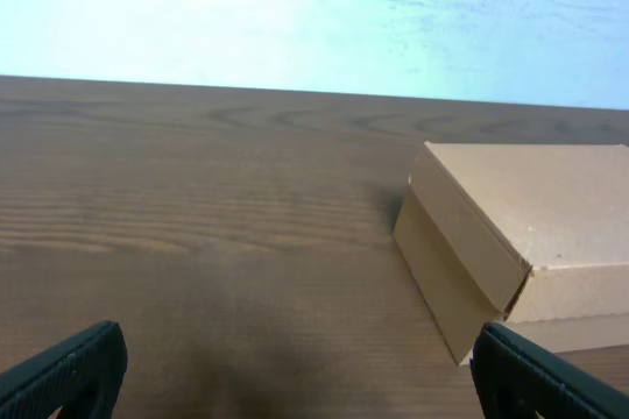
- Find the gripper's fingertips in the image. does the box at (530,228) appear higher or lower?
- Higher
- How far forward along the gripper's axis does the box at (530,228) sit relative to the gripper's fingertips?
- Roughly 12.2cm
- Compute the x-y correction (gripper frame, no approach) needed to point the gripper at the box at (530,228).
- 13.7cm right, 3.4cm down
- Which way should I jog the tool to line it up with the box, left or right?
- Right
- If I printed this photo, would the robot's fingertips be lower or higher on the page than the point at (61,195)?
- Lower
